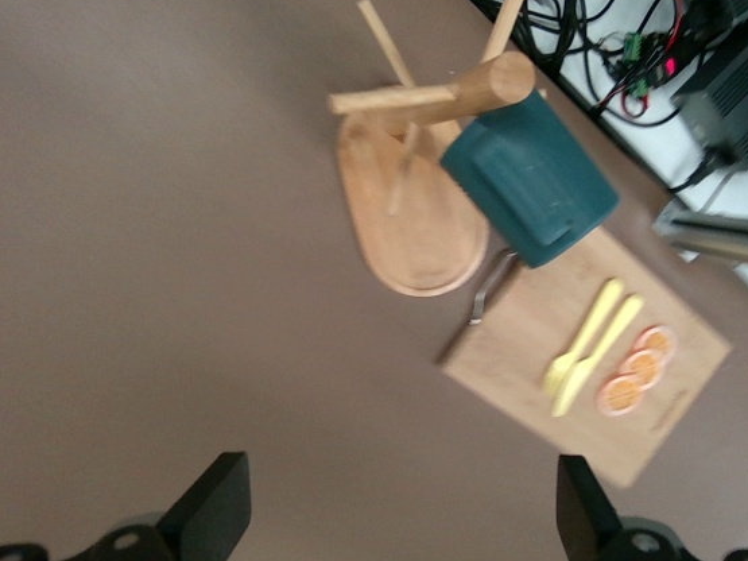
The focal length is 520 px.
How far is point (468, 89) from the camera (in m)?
0.285
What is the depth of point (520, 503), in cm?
67.5
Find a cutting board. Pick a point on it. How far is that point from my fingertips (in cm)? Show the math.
Where the fingertips would meet: pixel (402, 485), depth: about 16.4 cm
Cutting board: pixel (502, 356), depth: about 60.3 cm
Ahead = object depth - fingertip depth = 60.3 - 16.4 = 43.9 cm
Right of the fingertips: about 8.7 cm
Down from the fingertips: about 1.7 cm
Straight-line distance = sqrt(ahead^2 + right^2 + down^2) = sqrt(43.9^2 + 8.7^2 + 1.7^2) = 44.8 cm
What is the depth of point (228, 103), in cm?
48.4
